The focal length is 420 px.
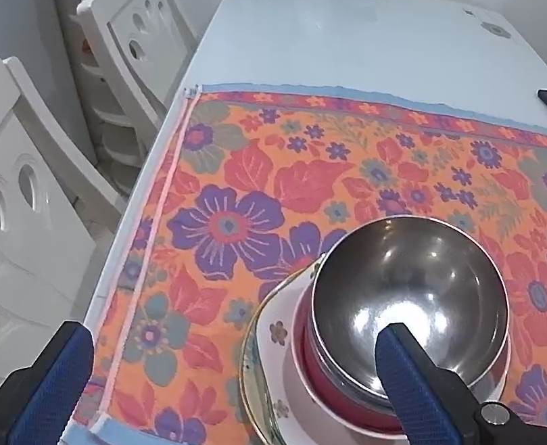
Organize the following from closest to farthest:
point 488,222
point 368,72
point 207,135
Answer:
point 488,222 < point 207,135 < point 368,72

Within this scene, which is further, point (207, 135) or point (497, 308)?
point (207, 135)

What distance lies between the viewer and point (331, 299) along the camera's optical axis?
9.23 inches

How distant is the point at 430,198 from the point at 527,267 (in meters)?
0.139

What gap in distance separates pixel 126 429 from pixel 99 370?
0.058 metres

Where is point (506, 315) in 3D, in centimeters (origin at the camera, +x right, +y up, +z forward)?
(13.7, -5.3, 21.0)

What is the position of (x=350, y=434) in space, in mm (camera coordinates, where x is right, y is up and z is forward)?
(55, -142, 252)

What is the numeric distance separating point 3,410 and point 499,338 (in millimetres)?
232

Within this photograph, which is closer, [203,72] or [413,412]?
[413,412]

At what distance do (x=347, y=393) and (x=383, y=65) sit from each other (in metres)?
0.599

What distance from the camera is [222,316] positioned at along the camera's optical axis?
0.346 metres

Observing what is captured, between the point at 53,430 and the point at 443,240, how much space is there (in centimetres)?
23.6

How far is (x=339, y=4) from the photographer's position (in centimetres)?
86.4

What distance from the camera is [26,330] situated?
0.361 metres

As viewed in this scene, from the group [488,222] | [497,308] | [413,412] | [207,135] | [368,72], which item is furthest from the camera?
[368,72]

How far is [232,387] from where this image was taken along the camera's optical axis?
30.5 cm

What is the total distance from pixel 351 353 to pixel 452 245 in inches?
3.72

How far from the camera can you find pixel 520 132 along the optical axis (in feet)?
1.849

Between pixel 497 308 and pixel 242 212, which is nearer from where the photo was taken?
pixel 497 308

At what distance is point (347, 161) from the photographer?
48.4 centimetres

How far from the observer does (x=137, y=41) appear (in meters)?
0.627

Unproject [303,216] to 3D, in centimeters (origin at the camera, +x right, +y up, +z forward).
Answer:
(3.0, 0.6, 42.4)

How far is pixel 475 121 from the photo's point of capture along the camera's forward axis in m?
0.569
